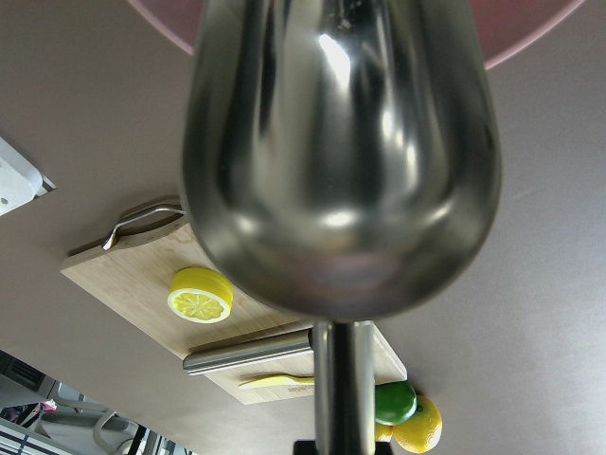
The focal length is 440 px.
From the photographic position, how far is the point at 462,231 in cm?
12.0

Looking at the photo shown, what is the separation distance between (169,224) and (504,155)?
0.274m

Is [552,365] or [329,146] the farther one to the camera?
[552,365]

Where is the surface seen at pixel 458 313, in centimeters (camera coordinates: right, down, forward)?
(15.9, 9.0, 45.1)

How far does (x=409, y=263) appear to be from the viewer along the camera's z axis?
0.407ft

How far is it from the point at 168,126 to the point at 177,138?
0.037 ft

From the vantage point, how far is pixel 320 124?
0.088m

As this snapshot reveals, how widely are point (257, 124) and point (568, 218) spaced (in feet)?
1.110

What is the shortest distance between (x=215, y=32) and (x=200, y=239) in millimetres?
49

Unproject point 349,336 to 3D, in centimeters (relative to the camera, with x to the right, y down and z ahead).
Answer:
(1.2, 2.8, 11.2)

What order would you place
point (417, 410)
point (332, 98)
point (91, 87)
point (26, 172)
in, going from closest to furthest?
point (332, 98) → point (91, 87) → point (26, 172) → point (417, 410)

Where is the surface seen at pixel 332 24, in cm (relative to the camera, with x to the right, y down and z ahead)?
(0.6, -4.1, 8.9)

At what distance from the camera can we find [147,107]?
306 millimetres

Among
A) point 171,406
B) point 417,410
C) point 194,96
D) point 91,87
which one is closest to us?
point 194,96

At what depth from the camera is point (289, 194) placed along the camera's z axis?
0.094 metres

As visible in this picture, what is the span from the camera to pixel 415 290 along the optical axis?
0.130 m

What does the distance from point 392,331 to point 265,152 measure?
0.428m

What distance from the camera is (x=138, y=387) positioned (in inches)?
25.36

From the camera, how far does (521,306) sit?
435 mm

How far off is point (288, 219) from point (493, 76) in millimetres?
229

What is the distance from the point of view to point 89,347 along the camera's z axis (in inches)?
22.31

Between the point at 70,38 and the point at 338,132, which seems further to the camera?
the point at 70,38
